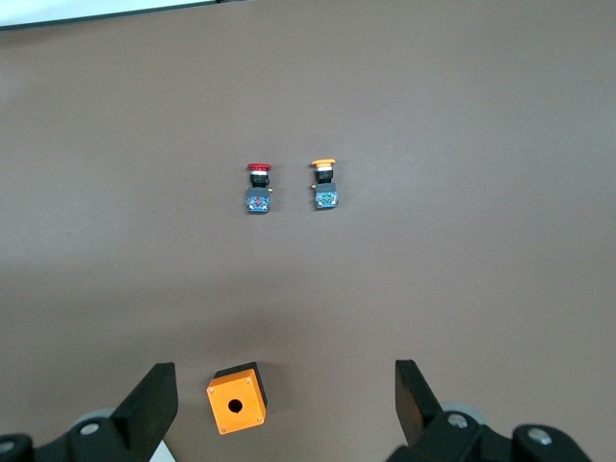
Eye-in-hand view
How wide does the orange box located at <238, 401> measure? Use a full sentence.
For the orange box located at <238, 401>, the width is 8.1 centimetres.
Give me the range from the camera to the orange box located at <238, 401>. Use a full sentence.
Along the camera's viewing axis, the orange box located at <238, 401> is 57.9 centimetres out.
